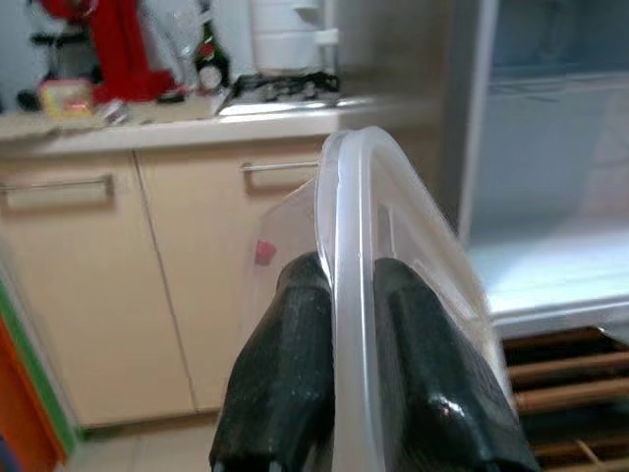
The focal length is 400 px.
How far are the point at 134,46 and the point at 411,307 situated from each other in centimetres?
108.8

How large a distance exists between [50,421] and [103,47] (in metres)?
0.863

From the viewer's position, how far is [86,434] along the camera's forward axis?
1.041 meters

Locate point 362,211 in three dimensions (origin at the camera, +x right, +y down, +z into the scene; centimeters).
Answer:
(1.0, -0.6, 9.2)

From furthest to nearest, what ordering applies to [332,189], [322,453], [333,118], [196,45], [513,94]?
[196,45] > [333,118] > [513,94] > [332,189] > [322,453]

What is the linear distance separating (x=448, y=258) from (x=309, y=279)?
0.114m

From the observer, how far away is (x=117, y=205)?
0.750 meters

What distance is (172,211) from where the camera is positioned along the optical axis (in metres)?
0.767

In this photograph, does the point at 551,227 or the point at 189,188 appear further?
the point at 189,188

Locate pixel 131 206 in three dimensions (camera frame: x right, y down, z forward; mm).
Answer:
(-354, -59, 755)

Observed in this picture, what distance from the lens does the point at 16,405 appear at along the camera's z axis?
84.5cm

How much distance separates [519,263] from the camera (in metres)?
0.480

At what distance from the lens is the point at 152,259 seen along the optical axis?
807 mm

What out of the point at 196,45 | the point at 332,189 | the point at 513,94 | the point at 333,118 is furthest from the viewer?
the point at 196,45

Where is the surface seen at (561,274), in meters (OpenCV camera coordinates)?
(0.280, 0.042, 0.456)

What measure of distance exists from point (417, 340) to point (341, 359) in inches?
0.55

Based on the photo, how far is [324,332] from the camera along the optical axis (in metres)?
0.067

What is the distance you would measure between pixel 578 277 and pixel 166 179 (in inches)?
26.12

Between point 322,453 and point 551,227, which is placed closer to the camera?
point 322,453

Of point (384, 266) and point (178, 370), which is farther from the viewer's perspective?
point (178, 370)

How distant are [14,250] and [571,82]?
3.175 feet

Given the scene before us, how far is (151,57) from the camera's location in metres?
1.046

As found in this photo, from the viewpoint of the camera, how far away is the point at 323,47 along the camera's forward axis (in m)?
0.965
